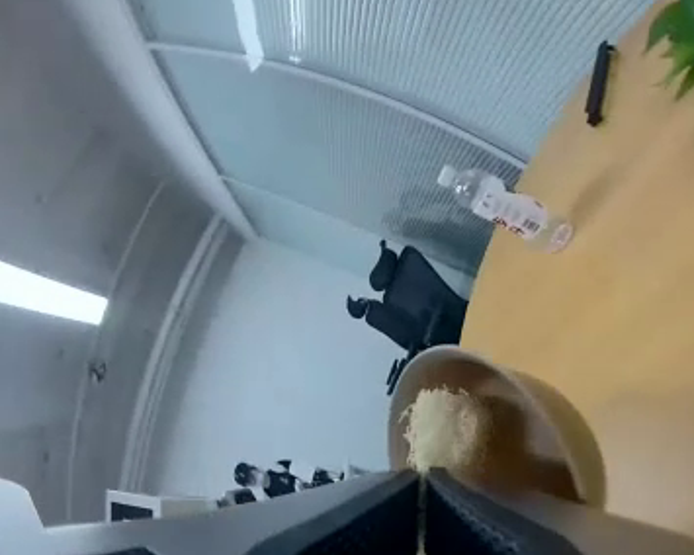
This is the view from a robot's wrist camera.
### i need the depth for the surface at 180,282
3.10 meters

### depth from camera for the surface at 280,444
2.95 meters

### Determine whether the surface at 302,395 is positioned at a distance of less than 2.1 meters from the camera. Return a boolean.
false

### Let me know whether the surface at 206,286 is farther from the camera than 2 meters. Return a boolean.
true

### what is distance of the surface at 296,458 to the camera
2.89 meters

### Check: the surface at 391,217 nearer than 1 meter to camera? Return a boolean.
false

